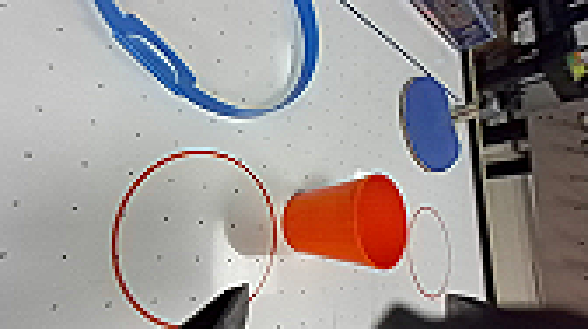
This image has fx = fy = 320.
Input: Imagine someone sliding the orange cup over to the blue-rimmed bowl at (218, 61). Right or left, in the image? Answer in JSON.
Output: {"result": "left"}
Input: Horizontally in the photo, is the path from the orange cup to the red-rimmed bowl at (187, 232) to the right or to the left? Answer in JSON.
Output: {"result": "left"}
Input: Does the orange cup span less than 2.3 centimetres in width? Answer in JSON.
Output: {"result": false}
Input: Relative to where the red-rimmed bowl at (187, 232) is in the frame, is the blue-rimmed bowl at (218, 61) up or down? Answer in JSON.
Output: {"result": "up"}
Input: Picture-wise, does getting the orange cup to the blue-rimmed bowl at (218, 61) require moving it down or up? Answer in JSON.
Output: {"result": "up"}
